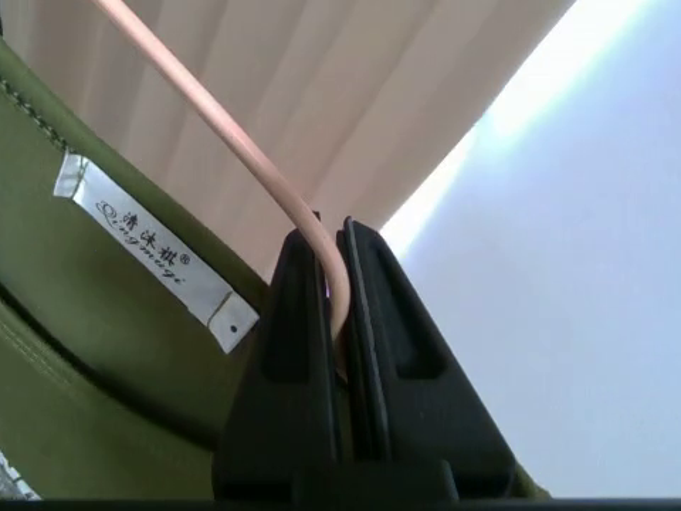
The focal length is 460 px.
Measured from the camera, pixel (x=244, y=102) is 32.6 in away.
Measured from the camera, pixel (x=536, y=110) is 34.4 in away.
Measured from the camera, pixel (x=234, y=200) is 42.4 in away.
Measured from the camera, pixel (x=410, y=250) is 43.0 in away.
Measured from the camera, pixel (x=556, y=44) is 33.0 in away.
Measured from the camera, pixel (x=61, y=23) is 23.4 in away.
